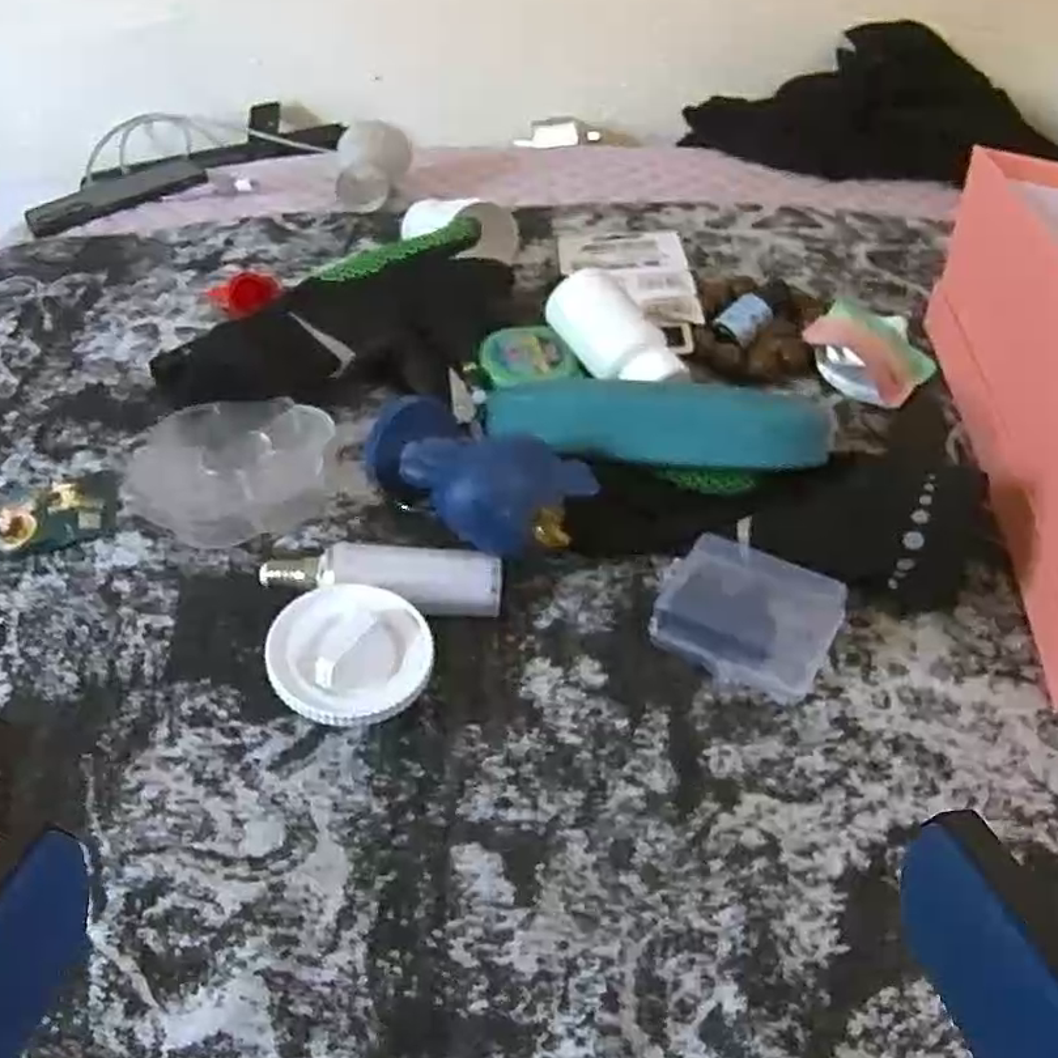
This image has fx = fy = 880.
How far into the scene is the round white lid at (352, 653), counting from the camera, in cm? 32.6 cm
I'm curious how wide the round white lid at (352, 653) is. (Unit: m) 0.064 m
